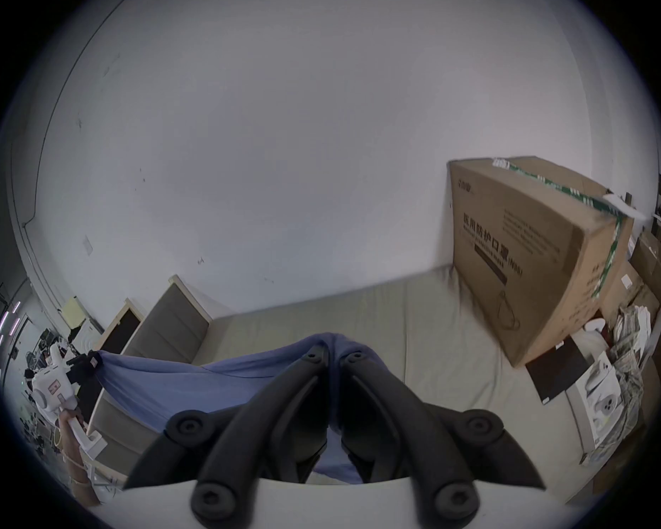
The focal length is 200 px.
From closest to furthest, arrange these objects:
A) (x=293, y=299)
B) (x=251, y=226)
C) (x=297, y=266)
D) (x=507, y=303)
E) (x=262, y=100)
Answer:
1. (x=507, y=303)
2. (x=262, y=100)
3. (x=251, y=226)
4. (x=297, y=266)
5. (x=293, y=299)

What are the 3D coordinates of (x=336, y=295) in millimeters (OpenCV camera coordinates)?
(30, 153, 999)

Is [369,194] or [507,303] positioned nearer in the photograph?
[507,303]

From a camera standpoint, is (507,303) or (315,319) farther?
(315,319)

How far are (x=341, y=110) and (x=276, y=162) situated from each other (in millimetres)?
306

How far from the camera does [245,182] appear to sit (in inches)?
28.17

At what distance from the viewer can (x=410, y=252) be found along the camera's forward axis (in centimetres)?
88.2

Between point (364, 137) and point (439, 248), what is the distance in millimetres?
601

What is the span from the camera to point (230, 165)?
2.205 feet

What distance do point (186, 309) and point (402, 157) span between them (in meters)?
1.36

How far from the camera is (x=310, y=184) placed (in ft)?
2.37

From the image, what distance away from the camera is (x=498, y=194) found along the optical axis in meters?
0.41

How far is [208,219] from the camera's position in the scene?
803 millimetres

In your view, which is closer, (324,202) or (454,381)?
(454,381)

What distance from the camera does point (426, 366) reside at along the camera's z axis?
1.832ft

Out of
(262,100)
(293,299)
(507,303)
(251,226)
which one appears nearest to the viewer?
(507,303)

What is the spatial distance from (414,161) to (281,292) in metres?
0.87

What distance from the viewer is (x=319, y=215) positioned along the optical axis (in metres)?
0.80

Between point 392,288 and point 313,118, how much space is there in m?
0.79

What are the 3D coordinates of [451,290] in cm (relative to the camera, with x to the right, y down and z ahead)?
(52.1, 11.4, 76.9)

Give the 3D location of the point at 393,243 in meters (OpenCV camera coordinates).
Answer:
(0.281, -0.092, 0.861)

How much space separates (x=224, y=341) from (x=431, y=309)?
40.94 inches

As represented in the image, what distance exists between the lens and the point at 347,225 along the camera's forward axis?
819 millimetres
